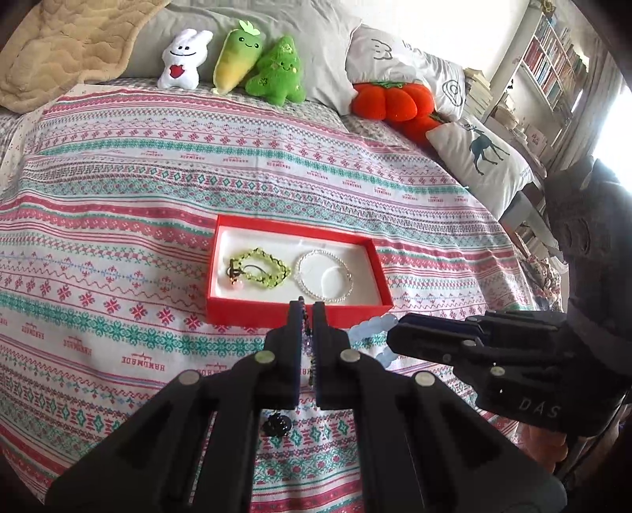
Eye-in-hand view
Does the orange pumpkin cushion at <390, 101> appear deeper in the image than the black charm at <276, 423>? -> Yep
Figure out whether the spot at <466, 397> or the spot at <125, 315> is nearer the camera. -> The spot at <125, 315>.
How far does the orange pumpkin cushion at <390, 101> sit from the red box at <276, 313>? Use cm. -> Roughly 79.0 centimeters.
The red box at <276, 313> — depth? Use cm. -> It's about 20.4 centimeters away.
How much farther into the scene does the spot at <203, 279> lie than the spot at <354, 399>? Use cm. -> The gap is 17.1 centimeters.
